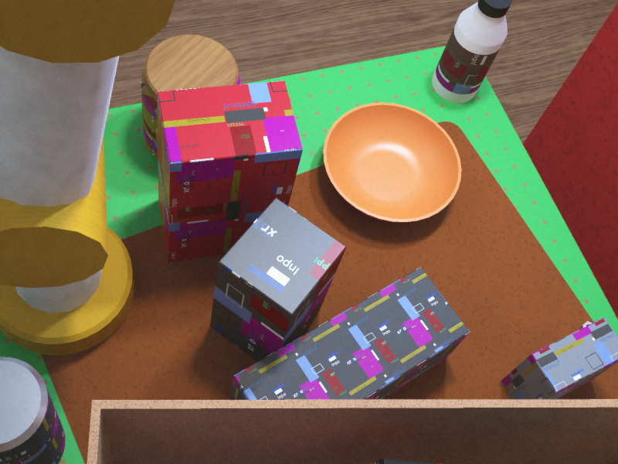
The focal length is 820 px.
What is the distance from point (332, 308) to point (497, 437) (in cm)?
22.9

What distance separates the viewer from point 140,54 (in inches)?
68.68

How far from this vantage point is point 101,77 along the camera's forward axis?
1.442ft

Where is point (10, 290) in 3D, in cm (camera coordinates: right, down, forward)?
(-24.7, 4.8, 67.9)

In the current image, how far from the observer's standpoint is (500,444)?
23.00 inches

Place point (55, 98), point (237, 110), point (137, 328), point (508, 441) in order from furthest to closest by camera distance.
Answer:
1. point (137, 328)
2. point (237, 110)
3. point (508, 441)
4. point (55, 98)

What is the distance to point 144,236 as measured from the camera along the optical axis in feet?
2.49

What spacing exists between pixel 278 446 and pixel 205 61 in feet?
1.16

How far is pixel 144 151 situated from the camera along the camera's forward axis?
2.635 ft

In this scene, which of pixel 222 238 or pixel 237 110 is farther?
pixel 222 238

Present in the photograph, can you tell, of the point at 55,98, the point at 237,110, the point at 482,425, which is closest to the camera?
the point at 55,98

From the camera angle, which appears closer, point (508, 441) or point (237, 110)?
point (508, 441)

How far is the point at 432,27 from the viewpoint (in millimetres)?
1911

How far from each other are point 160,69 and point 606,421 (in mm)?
460

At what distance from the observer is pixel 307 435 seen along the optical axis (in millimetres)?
535

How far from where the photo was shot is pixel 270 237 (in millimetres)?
629

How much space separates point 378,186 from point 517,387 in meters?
0.24

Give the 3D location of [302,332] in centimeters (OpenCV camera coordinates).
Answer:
(-0.6, 8.9, 73.2)

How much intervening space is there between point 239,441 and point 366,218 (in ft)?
1.06

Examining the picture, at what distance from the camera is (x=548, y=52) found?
1.93m

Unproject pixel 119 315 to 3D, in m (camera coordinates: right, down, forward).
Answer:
(-0.160, 0.070, 0.694)

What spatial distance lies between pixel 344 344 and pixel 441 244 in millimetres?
187
